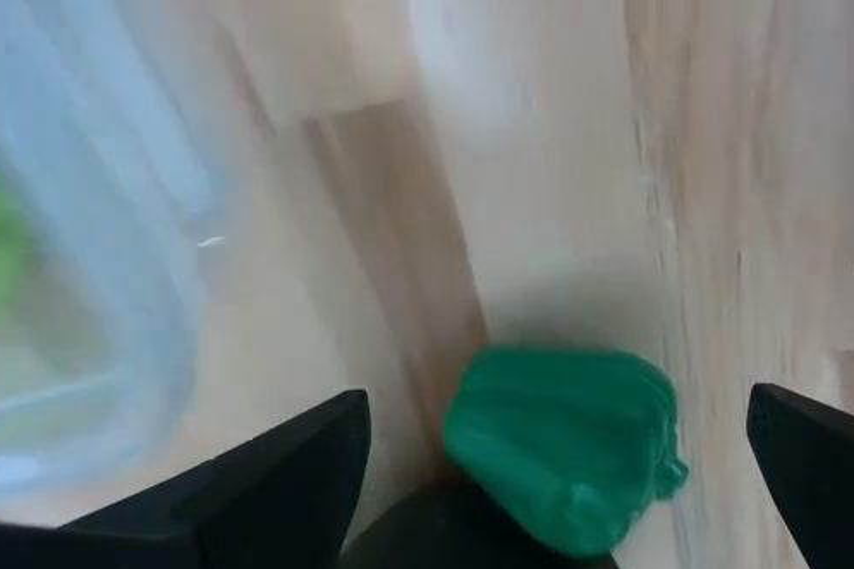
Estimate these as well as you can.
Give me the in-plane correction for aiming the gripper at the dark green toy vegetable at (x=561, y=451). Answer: right by 0.1 inches / down by 0.5 inches
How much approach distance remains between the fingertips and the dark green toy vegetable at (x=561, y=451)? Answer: around 0.3 inches
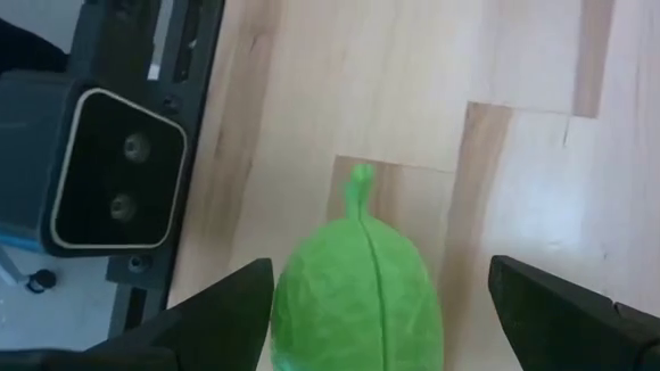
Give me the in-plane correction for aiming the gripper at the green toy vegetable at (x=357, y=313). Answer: left by 0.3 inches / down by 0.1 inches
